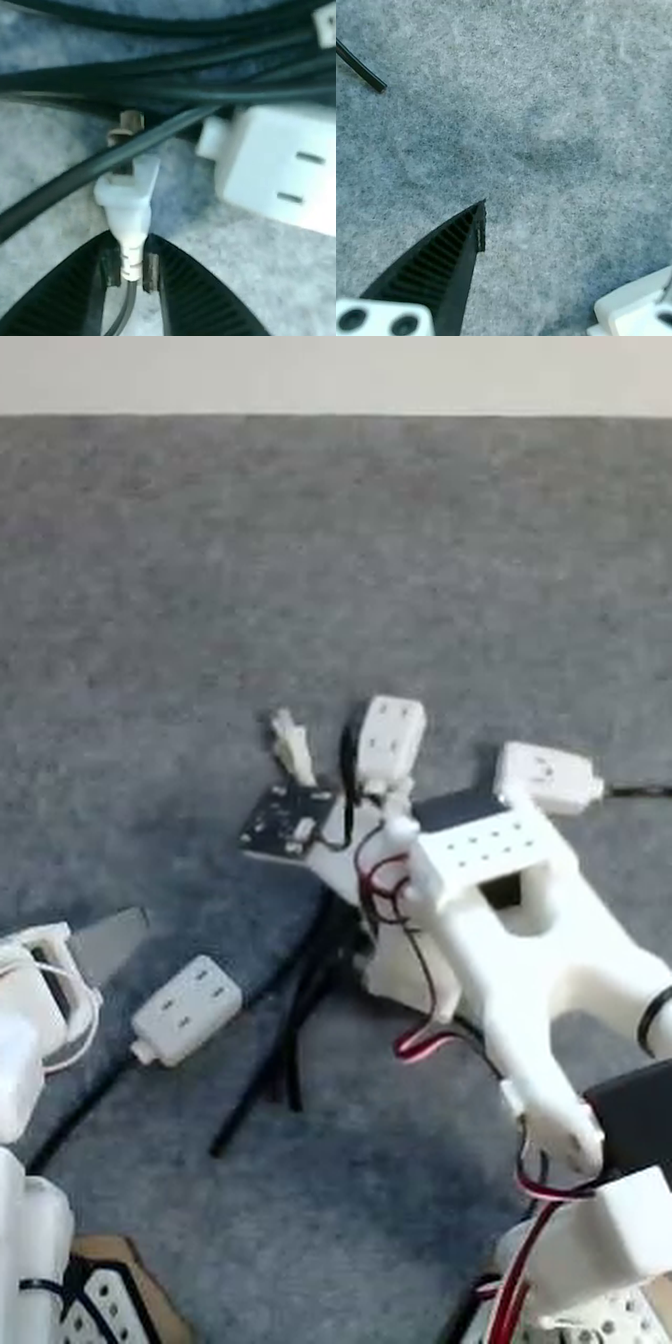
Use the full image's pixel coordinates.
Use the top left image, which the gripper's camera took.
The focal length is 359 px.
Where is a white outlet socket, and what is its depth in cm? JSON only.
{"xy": [309, 172], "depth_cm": 9.4}
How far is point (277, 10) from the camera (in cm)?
9.4
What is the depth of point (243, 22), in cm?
9.5
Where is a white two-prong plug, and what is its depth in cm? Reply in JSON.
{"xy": [126, 196], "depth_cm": 10.0}
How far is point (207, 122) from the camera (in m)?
0.101
